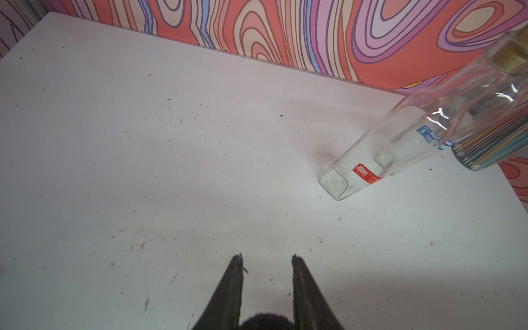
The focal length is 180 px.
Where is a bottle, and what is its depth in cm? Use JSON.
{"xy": [437, 116], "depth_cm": 17.5}
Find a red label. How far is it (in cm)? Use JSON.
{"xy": [362, 171], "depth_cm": 25.6}
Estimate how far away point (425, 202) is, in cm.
38.0
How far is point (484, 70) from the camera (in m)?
0.148
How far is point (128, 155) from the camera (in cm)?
29.1
